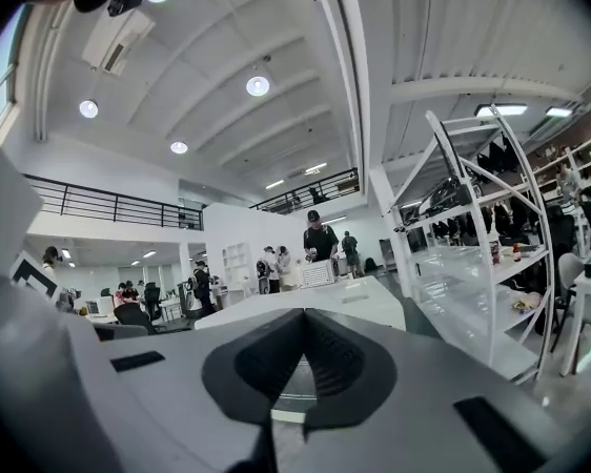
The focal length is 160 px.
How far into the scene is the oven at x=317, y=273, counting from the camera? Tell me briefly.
Roughly 1.79m.

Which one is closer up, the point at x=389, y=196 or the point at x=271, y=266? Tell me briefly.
The point at x=389, y=196 is nearer the lens.

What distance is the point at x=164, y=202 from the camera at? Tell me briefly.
4.64m from the camera.

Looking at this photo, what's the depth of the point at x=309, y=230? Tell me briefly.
About 2.55m.

